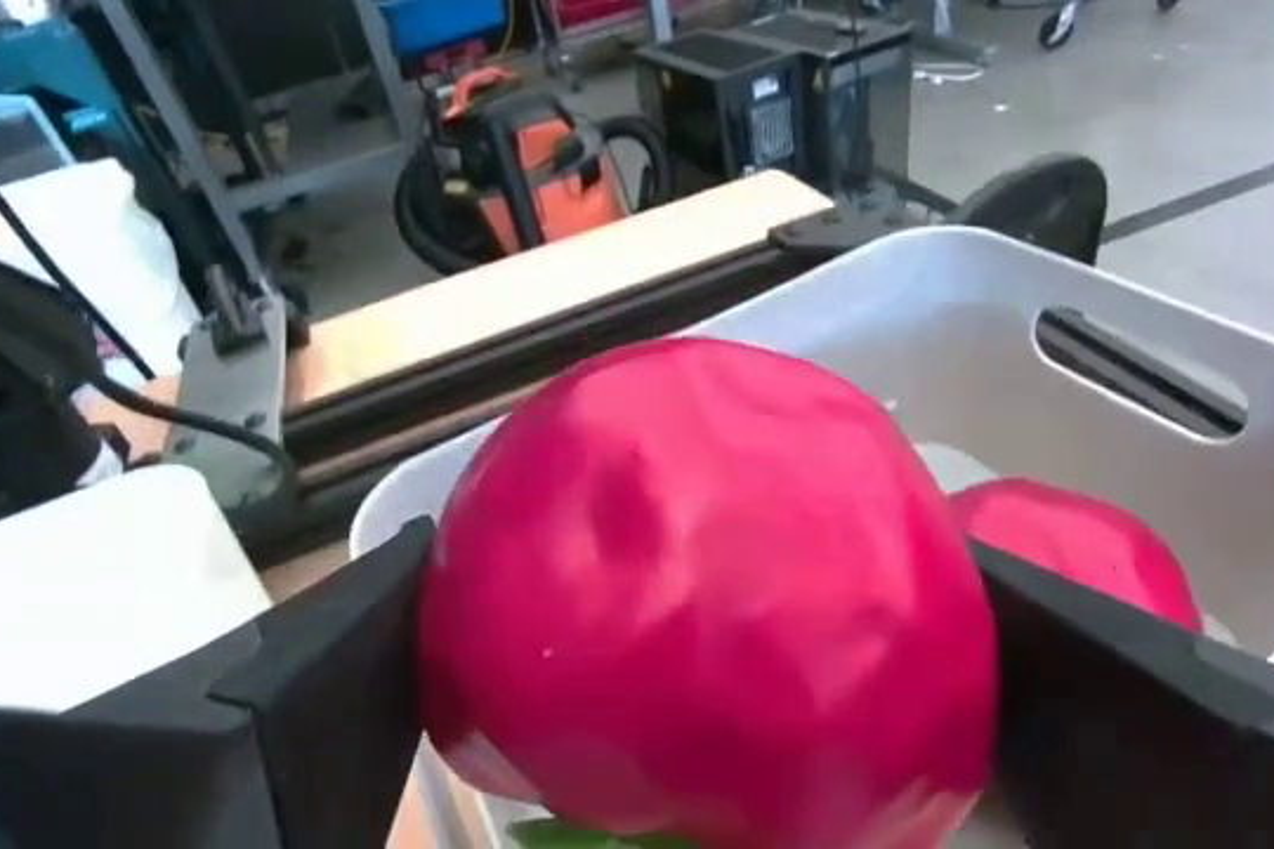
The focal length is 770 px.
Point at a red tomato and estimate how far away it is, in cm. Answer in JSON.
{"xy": [711, 649], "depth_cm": 7.0}
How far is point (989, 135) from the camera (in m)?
2.401
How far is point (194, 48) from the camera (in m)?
2.618
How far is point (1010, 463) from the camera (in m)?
0.238
